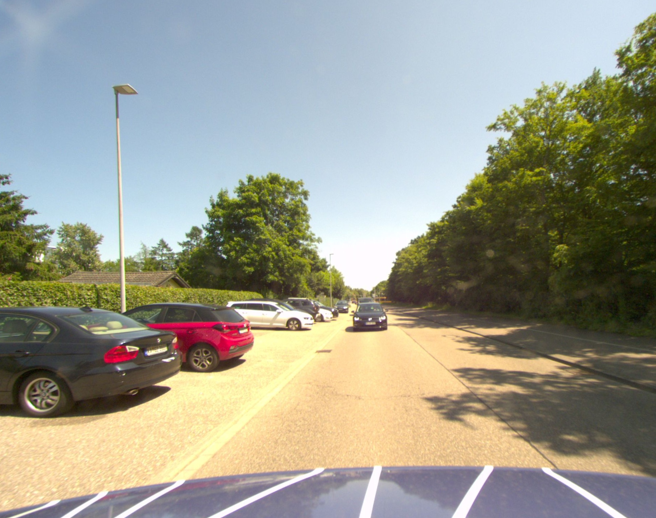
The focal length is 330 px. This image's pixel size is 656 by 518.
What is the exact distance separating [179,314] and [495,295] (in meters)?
22.4

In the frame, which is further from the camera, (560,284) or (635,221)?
(560,284)

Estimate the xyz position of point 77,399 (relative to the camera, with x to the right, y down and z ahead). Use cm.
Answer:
(-312, 181, 453)

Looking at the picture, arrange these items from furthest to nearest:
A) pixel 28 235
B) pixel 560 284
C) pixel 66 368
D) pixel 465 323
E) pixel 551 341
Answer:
pixel 28 235
pixel 465 323
pixel 560 284
pixel 551 341
pixel 66 368

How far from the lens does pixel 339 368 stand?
26.5 ft

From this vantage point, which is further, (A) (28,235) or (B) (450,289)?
(B) (450,289)

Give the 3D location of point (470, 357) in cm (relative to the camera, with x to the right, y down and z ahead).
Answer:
(373, 255, 788)

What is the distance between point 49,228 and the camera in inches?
1041

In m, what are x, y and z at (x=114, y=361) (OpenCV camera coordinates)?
(-2.85, 1.42, 4.84)

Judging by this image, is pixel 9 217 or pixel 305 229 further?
pixel 305 229

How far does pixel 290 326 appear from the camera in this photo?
16.8m

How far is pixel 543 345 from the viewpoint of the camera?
8.98m

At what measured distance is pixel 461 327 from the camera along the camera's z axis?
16290 mm

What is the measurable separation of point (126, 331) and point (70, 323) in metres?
0.77

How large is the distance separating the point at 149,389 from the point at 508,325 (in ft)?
50.0

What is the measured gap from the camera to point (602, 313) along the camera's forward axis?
12502 mm

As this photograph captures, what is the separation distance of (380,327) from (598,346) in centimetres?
1004

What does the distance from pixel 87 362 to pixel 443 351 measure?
25.8 ft

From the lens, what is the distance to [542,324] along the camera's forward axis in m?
14.1

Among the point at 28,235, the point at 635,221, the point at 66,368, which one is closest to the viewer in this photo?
the point at 66,368

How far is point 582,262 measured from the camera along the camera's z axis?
15.0 m

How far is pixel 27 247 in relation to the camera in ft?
78.2

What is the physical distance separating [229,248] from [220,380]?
1037 inches
